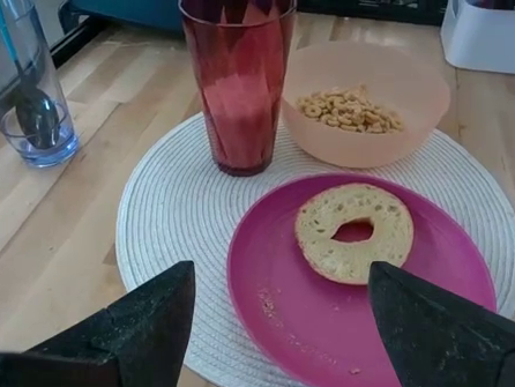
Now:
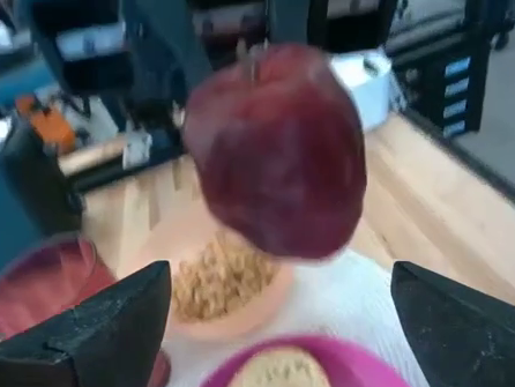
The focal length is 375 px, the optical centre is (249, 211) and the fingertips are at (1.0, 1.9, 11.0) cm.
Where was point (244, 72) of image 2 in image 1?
out of view
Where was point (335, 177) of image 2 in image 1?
out of view
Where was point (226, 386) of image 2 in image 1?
[319, 192]
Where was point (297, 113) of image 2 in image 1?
out of view
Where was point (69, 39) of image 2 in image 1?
out of view
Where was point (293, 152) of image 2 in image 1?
out of view
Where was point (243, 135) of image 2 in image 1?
out of view
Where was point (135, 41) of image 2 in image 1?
out of view
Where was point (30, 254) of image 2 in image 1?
out of view
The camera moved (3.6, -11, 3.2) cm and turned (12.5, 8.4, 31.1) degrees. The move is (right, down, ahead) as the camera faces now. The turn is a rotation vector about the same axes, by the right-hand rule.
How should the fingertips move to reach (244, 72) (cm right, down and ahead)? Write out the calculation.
Same point in image 1: out of view, so can't triangulate
Estimated depth ≈ 11.8 cm
Right of the camera = (x - centre x) · depth / focal length = (244 - 249) · 11.8 / 375 = -0.2 cm
Down from the camera = (y - centre y) · depth / focal length = (72 - 211) · 11.8 / 375 = -4.4 cm
Offset = (right, down, depth) - fingertips = (-0.2, -4.4, 11.8) - (1.0, 1.9, 11.0) = (-1.2, -6.3, 0.8) cm
If I closed now, would that point be between the fingertips? no
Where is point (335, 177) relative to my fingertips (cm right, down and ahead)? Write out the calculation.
Same point in image 1: out of view, so can't triangulate
Estimated depth ≈ 10.8 cm
Right of the camera = (x - centre x) · depth / focal length = (335 - 249) · 10.8 / 375 = 2.5 cm
Down from the camera = (y - centre y) · depth / focal length = (177 - 211) · 10.8 / 375 = -1.0 cm
Offset = (right, down, depth) - fingertips = (2.5, -1.0, 10.8) - (1.0, 1.9, 11.0) = (1.5, -2.9, -0.2) cm
If I closed now, would that point be between the fingertips? no
